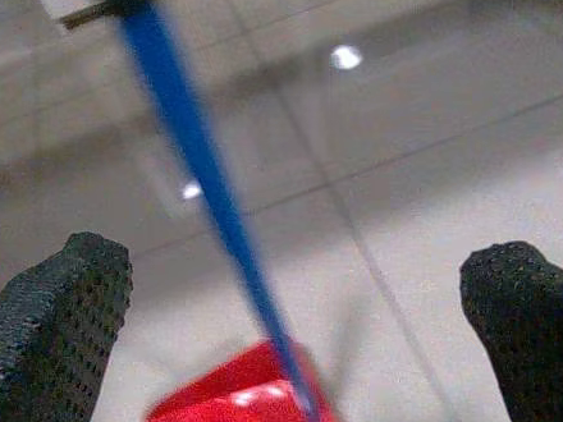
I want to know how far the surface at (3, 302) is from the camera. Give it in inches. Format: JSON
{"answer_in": 2.7}

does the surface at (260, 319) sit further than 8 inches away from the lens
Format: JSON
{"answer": true}

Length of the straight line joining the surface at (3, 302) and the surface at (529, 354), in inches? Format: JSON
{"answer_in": 3.1}

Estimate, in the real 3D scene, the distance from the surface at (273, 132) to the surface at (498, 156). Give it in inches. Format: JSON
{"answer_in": 16.1}

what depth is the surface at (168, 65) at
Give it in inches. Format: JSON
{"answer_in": 7.3}

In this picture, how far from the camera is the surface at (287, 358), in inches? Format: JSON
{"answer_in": 16.9}

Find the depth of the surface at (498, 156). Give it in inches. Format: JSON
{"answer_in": 34.5}

